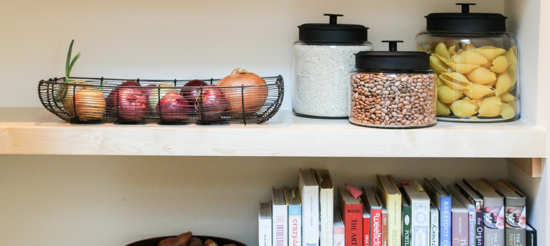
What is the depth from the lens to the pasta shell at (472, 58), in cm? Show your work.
Opposite edges: (453, 56), (487, 60)
True size across the line of sight ~ 6.8 cm
Size in pixels = sqrt((487 - 453)**2 + (60 - 56)**2) = 34 px
Focal length ~ 450 px
Distance from the camera = focal length * true size / size in pixels = 450 * 6.8 / 34 = 90.0 cm
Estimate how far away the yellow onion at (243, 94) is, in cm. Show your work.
Opposite edges: (217, 86), (267, 86)
True size across the line of sight ~ 9.7 cm
Size in pixels = 267 - 217 = 50 px
Distance from the camera = focal length * true size / size in pixels = 450 * 9.7 / 50 = 87.3 cm
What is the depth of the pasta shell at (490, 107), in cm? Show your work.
Opposite edges: (479, 106), (501, 106)
True size across the line of sight ~ 4.5 cm
Size in pixels = 501 - 479 = 22 px
Distance from the camera = focal length * true size / size in pixels = 450 * 4.5 / 22 = 92.0 cm
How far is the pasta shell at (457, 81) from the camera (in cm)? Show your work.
Opposite edges: (438, 76), (471, 84)
True size across the line of sight ~ 6.7 cm
Size in pixels = sqrt((471 - 438)**2 + (84 - 76)**2) = 34 px
Distance from the camera = focal length * true size / size in pixels = 450 * 6.7 / 34 = 88.7 cm
